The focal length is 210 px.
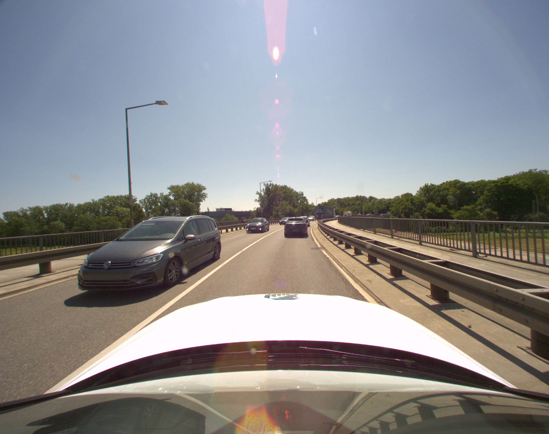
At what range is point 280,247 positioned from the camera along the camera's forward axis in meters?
9.96

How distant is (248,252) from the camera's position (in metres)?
8.93

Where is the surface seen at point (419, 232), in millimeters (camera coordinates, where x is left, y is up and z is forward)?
(-5503, -658, 8017)

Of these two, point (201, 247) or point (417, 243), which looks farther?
point (417, 243)

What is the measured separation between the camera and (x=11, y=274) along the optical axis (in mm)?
5970

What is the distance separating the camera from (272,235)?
53.5ft

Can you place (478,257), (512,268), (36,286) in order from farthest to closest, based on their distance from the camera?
(478,257) → (36,286) → (512,268)

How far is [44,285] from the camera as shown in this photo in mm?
4964

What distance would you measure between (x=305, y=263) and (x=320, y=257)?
3.46 ft

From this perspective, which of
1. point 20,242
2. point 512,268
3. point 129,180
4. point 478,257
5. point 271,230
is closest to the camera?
point 512,268

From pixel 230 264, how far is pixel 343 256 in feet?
12.4

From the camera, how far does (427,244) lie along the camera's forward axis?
7918 millimetres

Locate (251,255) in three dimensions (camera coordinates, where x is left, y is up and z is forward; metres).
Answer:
(1.05, -1.54, 8.17)

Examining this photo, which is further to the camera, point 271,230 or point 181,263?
point 271,230

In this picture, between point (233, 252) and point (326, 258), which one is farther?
point (233, 252)

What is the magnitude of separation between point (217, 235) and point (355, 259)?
4778 mm

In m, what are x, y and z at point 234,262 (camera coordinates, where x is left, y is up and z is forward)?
(1.50, -1.57, 6.95)

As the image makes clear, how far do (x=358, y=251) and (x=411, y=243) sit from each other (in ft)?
8.90

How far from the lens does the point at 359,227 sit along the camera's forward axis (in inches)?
645

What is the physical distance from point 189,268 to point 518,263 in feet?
25.9

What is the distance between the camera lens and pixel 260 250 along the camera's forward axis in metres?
9.38

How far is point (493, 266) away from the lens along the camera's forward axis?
4625 millimetres

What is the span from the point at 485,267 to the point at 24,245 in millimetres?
14105
